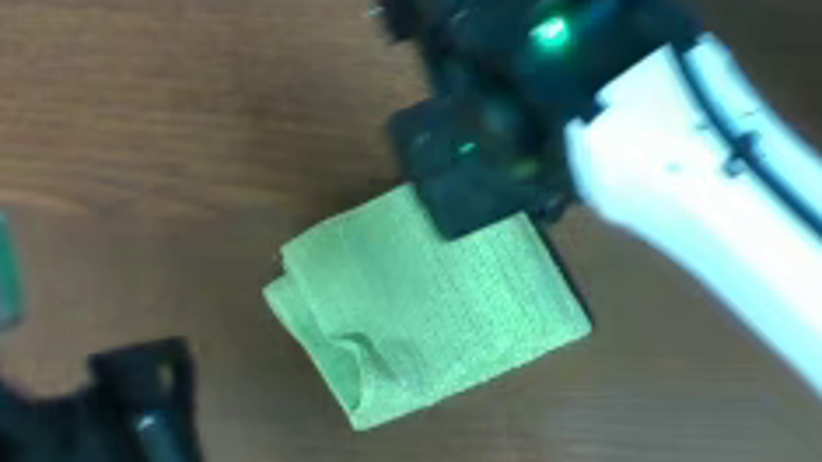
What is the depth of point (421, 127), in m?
0.751
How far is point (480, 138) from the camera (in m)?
0.607
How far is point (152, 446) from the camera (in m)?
0.546
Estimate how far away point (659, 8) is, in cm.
58.0
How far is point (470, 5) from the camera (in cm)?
63.3
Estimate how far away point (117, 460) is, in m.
0.527
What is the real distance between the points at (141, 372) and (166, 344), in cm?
4.7
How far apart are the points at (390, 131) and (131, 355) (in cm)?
24.1
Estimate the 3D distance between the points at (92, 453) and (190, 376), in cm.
8.8
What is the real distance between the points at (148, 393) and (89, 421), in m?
0.029
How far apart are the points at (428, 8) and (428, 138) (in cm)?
10.7
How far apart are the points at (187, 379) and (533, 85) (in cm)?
17.2
